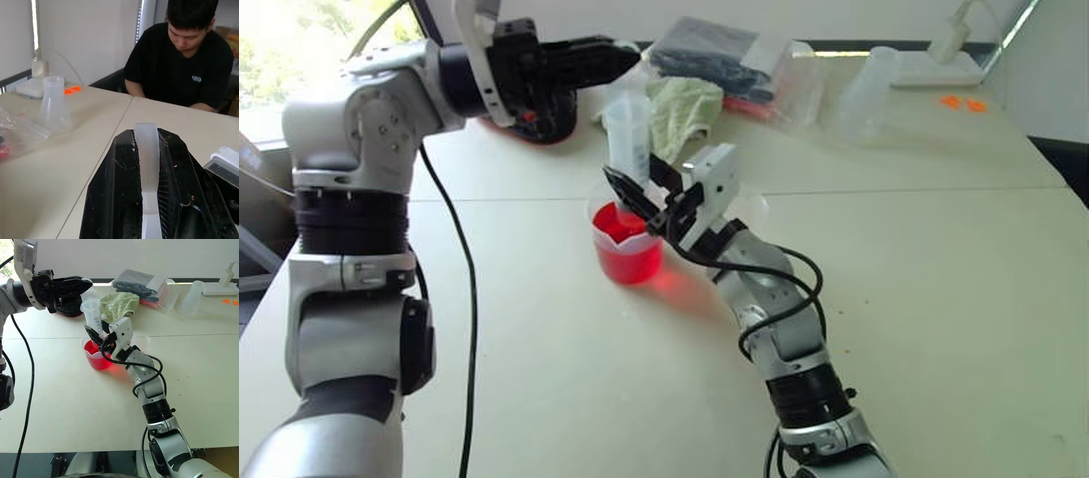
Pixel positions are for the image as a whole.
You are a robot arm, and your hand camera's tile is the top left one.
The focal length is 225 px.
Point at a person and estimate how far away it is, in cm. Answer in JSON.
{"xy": [185, 55], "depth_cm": 96.5}
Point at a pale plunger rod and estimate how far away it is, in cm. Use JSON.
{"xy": [146, 168], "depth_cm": 8.6}
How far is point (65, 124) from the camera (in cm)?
56.8
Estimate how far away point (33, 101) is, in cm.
68.1
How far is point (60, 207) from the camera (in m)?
0.37
